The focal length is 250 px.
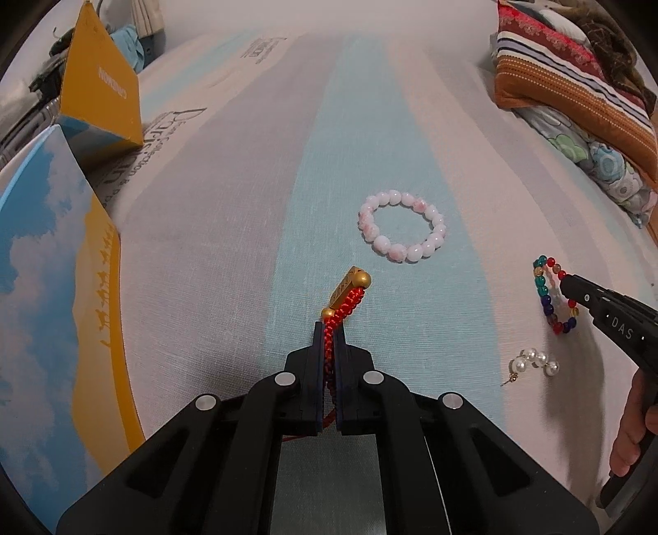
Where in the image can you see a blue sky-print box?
(45, 255)

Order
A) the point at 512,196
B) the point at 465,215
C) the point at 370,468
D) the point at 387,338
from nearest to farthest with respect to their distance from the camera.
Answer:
the point at 370,468 < the point at 387,338 < the point at 465,215 < the point at 512,196

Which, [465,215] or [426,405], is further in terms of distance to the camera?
[465,215]

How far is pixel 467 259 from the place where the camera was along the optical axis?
0.173 metres

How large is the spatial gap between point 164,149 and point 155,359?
10.00 inches

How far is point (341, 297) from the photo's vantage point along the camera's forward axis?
108 mm

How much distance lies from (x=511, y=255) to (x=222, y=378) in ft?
0.784

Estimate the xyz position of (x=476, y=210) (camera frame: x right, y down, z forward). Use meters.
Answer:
(0.145, -0.058, 0.209)

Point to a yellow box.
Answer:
[99, 95]

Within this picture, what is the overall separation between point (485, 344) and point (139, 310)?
0.754 feet

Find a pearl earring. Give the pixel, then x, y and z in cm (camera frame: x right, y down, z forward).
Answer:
[535, 358], at (14.7, 6.2, 12.5)

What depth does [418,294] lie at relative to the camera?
154 millimetres

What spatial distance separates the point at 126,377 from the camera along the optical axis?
0.109 metres

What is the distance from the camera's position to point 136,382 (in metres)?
0.110

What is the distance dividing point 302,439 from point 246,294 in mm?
88

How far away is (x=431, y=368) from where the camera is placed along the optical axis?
12.8 cm

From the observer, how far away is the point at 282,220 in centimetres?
17.9

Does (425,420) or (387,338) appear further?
(387,338)

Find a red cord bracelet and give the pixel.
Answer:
[348,298]

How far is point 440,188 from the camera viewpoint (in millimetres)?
221

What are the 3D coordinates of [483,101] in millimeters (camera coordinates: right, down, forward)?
(427, -461, 474)

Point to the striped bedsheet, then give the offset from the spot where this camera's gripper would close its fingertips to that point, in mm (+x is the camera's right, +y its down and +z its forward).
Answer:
(247, 185), offset (-67, -107, 69)
